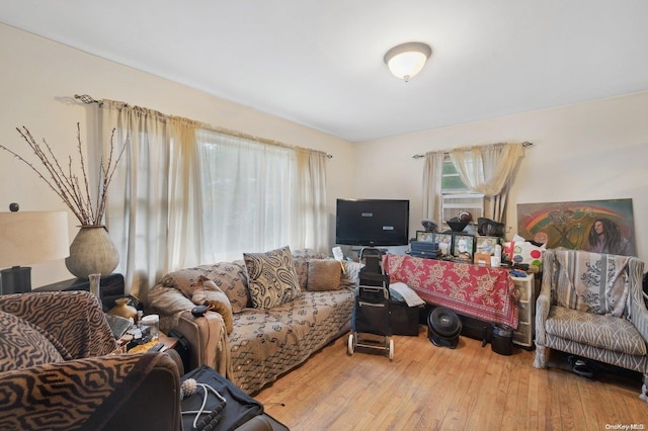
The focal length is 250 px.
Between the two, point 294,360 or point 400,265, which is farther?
point 400,265

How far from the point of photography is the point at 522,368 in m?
2.21

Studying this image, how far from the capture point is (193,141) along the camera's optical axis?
8.00 feet

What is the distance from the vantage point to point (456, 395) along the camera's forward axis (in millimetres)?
1901

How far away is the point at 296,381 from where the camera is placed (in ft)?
6.66

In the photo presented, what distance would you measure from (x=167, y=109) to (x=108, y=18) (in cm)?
80

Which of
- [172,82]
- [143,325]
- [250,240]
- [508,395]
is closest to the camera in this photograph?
[143,325]

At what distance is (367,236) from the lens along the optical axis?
362 cm

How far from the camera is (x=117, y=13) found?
1.54 metres

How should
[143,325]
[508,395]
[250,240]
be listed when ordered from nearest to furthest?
[143,325] < [508,395] < [250,240]

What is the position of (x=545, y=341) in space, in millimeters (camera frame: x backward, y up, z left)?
(-2162, -1073, -1882)

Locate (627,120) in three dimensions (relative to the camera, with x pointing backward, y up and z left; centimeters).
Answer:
(-251, 94, -300)

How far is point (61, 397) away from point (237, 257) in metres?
2.53

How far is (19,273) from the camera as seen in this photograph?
136cm

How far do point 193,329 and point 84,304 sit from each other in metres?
0.65

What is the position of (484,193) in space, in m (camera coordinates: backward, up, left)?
(-3.18, 0.27, -2.01)

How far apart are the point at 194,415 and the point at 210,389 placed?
13 centimetres

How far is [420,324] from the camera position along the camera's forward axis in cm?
310

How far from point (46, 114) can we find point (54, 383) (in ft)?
7.27

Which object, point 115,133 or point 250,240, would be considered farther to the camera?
point 250,240

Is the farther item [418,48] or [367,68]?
[367,68]

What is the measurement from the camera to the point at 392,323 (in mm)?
2855

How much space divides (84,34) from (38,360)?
212 cm
